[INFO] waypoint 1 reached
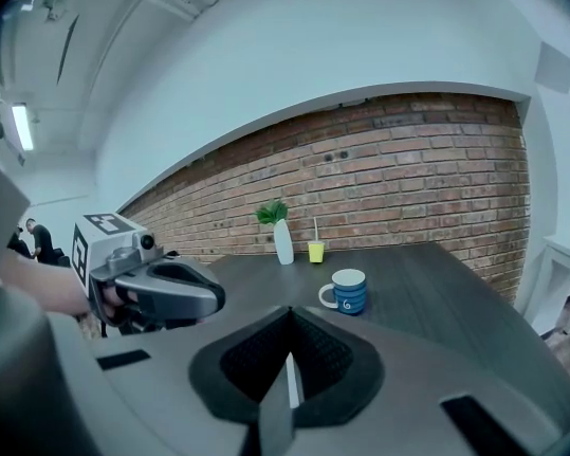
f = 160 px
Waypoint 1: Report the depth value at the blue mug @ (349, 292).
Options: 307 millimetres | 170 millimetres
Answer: 307 millimetres
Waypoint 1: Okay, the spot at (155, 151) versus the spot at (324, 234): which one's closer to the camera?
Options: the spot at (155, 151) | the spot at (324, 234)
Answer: the spot at (324, 234)
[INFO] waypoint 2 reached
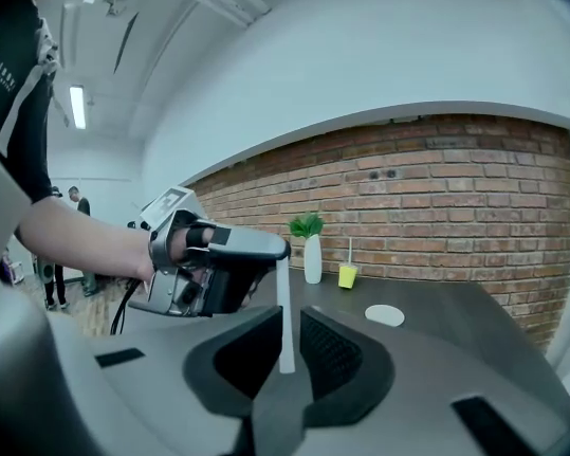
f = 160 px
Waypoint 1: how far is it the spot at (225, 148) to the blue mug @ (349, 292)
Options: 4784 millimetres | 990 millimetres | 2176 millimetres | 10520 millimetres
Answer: 990 millimetres
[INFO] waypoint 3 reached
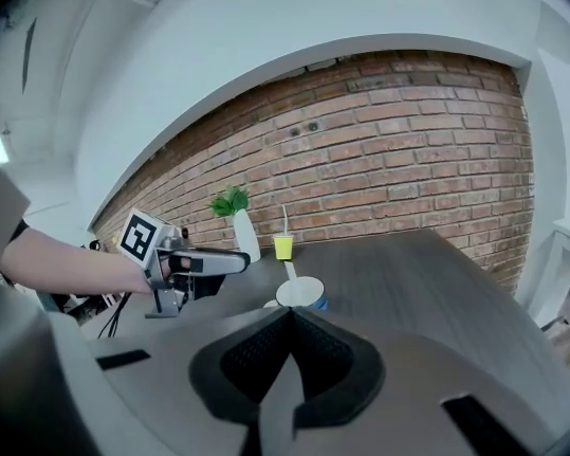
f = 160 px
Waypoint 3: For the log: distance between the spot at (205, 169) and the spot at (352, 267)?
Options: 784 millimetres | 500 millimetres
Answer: 784 millimetres
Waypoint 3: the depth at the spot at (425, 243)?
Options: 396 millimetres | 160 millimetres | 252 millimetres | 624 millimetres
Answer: 396 millimetres
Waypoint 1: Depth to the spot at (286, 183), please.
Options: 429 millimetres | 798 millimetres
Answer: 798 millimetres
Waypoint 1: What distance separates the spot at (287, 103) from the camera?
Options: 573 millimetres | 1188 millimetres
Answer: 573 millimetres
